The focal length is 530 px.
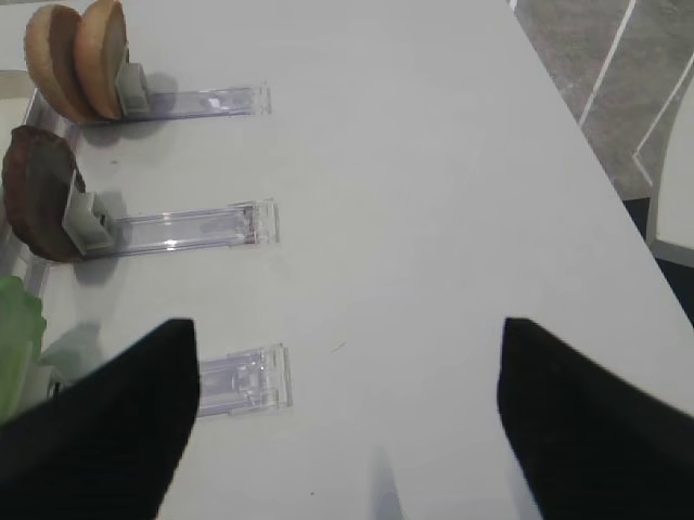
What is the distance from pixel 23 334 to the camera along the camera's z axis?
0.289 metres

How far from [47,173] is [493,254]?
1.011 feet

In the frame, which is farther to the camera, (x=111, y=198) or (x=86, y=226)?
(x=111, y=198)

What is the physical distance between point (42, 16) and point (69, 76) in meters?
0.044

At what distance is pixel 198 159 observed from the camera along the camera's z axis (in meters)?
0.448

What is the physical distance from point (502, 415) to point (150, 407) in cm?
7.5

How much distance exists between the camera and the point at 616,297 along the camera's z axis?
37.4 cm

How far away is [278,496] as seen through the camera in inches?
11.81

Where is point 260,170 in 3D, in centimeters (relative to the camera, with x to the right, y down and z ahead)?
(-7.5, -6.1, 44.2)

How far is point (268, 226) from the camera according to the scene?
40.7cm

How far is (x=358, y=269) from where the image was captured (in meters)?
0.387

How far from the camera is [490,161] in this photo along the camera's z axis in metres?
0.448

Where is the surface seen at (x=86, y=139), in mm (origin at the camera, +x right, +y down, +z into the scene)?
(-228, -90, 462)

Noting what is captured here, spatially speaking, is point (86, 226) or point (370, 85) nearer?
point (86, 226)

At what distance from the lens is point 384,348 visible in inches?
13.85

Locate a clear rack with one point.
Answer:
[205,103]

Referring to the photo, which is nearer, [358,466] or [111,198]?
[358,466]

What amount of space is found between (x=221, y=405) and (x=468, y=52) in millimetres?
410
